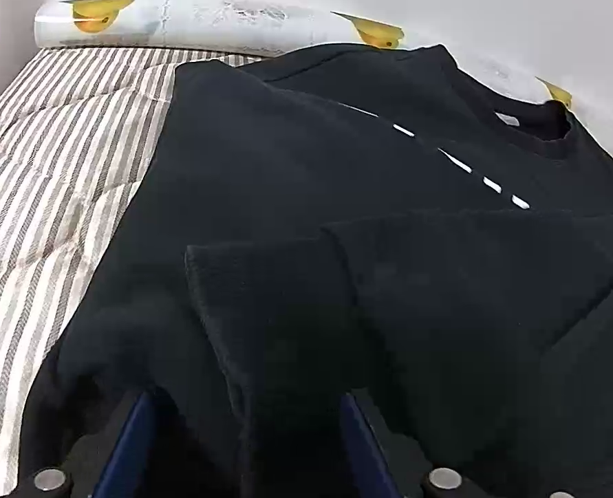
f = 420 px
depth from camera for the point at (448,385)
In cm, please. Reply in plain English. The camera sees the point at (448,385) at a depth of 14 cm.
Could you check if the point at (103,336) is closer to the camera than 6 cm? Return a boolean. false
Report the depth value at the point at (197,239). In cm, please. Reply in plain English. The range from the camera to the point at (197,239) is 15 cm.
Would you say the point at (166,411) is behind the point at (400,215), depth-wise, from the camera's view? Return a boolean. false
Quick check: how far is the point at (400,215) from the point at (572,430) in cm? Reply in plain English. The distance of the point at (400,215) from the point at (572,430) is about 12 cm.
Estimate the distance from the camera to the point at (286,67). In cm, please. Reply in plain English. The distance between the camera and the point at (286,67) comes out to 29 cm.
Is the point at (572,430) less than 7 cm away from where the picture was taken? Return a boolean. false
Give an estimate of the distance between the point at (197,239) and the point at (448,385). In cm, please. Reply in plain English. The Euclidean distance from the point at (197,239) to the point at (448,385) measures 10 cm.
